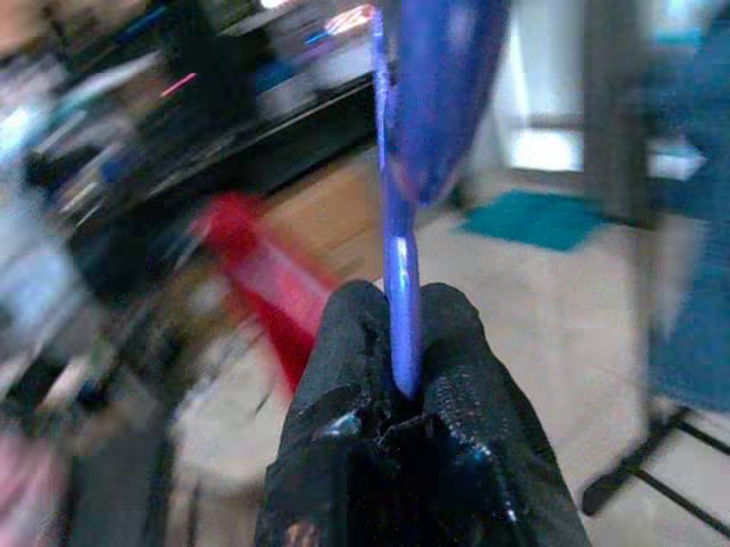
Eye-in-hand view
I need to know: is the spot at pixel (561, 486) nearer the camera than the spot at pixel (134, 504) is? Answer: Yep
I need to know: is the spot at pixel (645, 492) nearer the camera than the spot at pixel (295, 406) is? Answer: Nope
I need to know: is the spot at pixel (631, 486) nearer the camera than the spot at pixel (559, 496) is? Answer: Nope
How much distance separates the camera from the spot at pixel (569, 504)? Answer in a sentence. Answer: As far as I can tell, the spot at pixel (569, 504) is 0.059m from the camera.
What distance separates the spot at pixel (295, 406) from the spot at pixel (561, 486)? Answer in a sentence. Answer: As the crow flies, the spot at pixel (295, 406) to the spot at pixel (561, 486) is 0.037m.
I want to know how far the spot at pixel (631, 486) is from the spot at pixel (569, 504). Answer in a sentence. Answer: The direct distance between the spot at pixel (631, 486) and the spot at pixel (569, 504) works out to 0.977m.
